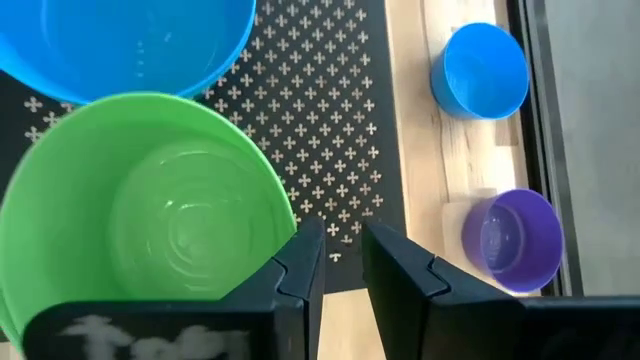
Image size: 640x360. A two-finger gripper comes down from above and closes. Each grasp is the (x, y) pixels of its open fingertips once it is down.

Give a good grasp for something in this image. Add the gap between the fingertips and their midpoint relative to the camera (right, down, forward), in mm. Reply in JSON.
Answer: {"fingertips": [[447, 241], [488, 256]], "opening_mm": 60, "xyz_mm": [180, 85, 395]}

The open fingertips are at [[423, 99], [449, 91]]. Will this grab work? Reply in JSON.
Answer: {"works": true}

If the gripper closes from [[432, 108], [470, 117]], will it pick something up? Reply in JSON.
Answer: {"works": false, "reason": "slips"}

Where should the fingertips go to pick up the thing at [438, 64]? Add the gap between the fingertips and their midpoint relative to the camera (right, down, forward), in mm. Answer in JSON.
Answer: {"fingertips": [[412, 89], [452, 67]], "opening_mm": 67, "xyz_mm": [140, -123, 399]}

